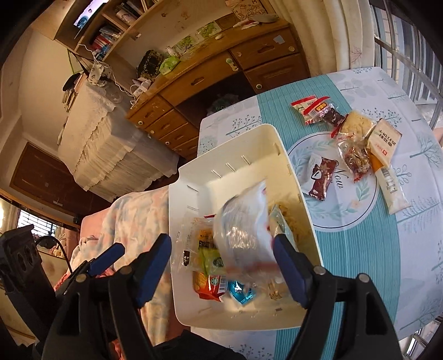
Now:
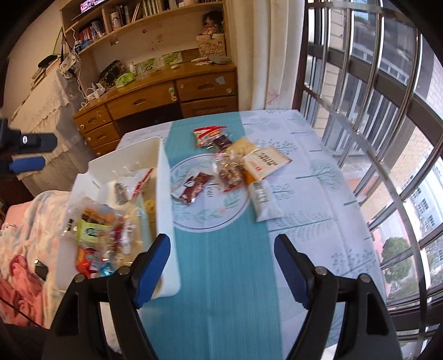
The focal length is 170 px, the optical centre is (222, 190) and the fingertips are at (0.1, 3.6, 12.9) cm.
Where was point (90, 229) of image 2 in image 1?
[218, 259]
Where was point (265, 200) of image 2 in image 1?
[394, 190]
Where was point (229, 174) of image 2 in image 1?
[358, 160]
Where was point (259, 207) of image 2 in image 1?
[390, 198]
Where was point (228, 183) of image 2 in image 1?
[357, 170]
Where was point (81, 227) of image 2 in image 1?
[204, 258]
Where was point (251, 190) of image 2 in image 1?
[379, 176]
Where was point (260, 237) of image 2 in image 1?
[391, 230]
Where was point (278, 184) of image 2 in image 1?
[397, 166]
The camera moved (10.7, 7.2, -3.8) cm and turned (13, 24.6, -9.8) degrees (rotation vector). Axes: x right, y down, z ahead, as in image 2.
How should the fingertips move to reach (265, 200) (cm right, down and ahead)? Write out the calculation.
Same point in image 1: (394, 190)
Lens distortion: too large to triangulate
Estimated depth ≈ 30.0 cm
Right of the camera ≈ 7.8 cm
Down from the camera ≈ 1.8 cm
From the fingertips = (right, down, depth) - fingertips = (7.8, 1.8, 30.0) - (0.1, 3.6, 12.9) = (7.7, -1.8, 17.1) cm
Between the fingers? no
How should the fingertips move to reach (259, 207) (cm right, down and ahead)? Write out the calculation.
Same point in image 1: (390, 198)
Lens distortion: too large to triangulate
Estimated depth ≈ 29.9 cm
Right of the camera ≈ 6.7 cm
Down from the camera ≈ 3.0 cm
From the fingertips = (right, down, depth) - fingertips = (6.7, 3.0, 29.9) - (0.1, 3.6, 12.9) = (6.6, -0.6, 17.0) cm
Between the fingers? no
